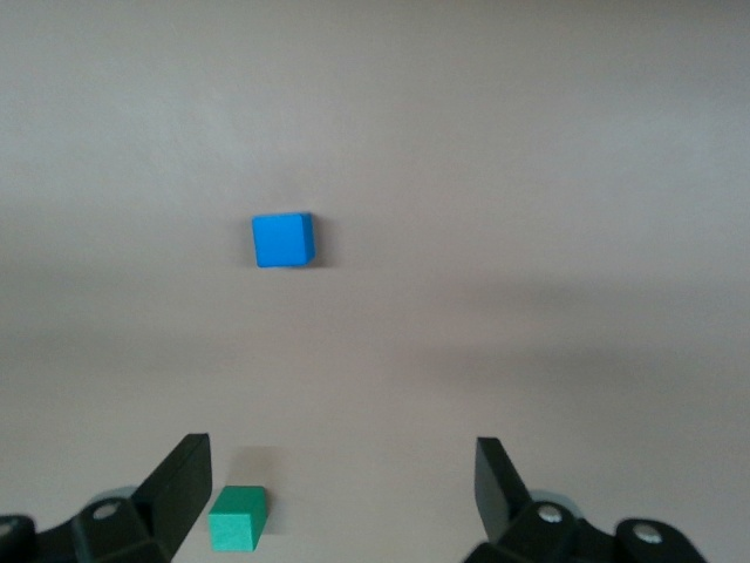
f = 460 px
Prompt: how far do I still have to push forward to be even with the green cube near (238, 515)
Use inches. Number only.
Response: 12.6

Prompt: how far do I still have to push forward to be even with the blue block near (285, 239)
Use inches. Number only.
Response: 11.6

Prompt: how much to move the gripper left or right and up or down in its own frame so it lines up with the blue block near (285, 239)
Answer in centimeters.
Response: left: 7.8 and up: 6.9

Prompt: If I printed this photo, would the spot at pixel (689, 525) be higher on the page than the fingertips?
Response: no

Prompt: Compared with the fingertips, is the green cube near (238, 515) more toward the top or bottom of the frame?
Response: bottom

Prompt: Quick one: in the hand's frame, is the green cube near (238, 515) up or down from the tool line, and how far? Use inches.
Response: down: 9.4

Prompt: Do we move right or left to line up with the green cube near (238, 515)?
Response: left

